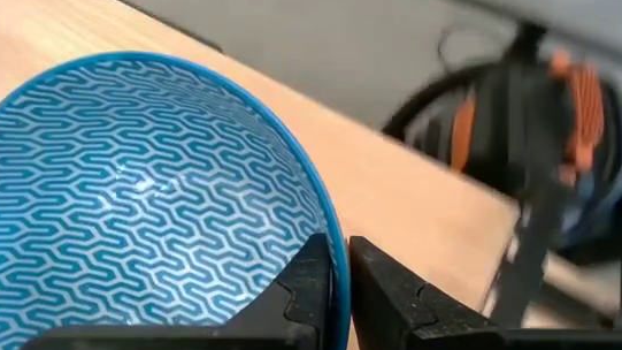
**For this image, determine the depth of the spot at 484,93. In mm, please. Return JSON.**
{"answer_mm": 712}

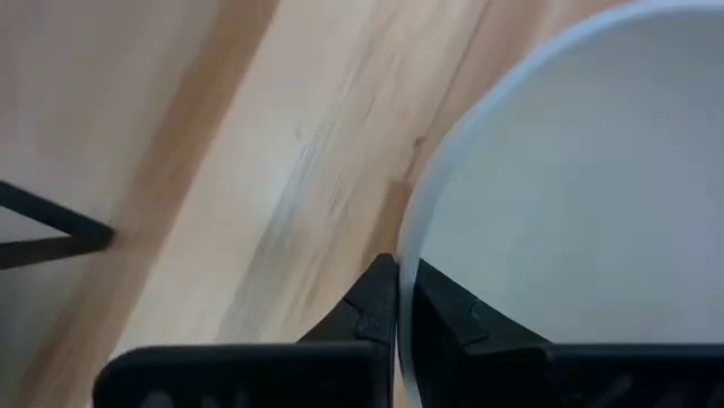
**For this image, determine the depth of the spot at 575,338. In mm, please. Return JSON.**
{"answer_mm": 136}

